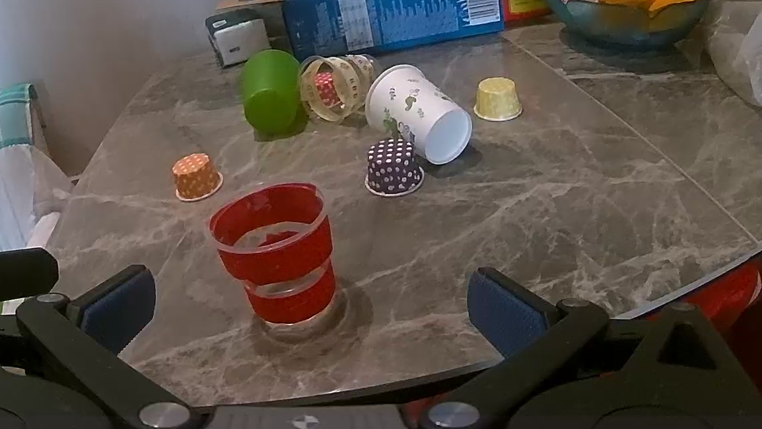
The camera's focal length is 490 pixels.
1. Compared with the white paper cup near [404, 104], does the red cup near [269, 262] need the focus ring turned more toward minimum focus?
Yes
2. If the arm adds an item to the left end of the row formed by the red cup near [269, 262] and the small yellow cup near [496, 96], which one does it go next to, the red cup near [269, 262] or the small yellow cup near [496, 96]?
The red cup
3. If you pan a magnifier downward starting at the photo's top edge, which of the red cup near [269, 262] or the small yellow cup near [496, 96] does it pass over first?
The small yellow cup
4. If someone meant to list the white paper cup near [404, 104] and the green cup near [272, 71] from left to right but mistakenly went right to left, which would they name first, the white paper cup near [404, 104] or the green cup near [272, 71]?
The white paper cup
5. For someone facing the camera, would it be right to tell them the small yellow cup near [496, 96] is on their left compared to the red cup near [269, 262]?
Yes
